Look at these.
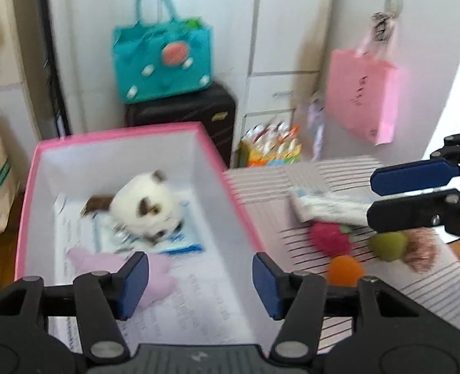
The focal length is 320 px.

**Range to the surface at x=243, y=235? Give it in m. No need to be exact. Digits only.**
0.27

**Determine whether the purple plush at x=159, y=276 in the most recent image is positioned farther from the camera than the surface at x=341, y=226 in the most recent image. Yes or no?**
No.

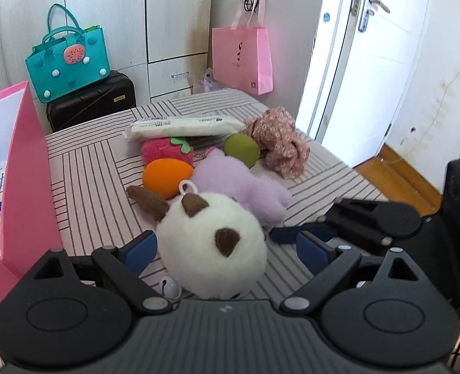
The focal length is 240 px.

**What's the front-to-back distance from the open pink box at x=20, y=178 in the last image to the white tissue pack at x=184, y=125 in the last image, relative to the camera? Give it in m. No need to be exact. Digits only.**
0.13

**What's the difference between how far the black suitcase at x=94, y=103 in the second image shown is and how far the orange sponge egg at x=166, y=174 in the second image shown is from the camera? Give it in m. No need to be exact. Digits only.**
0.49

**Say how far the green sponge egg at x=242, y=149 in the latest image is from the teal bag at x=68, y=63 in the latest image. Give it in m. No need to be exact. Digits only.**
0.71

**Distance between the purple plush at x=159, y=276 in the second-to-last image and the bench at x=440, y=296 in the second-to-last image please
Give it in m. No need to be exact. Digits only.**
0.37

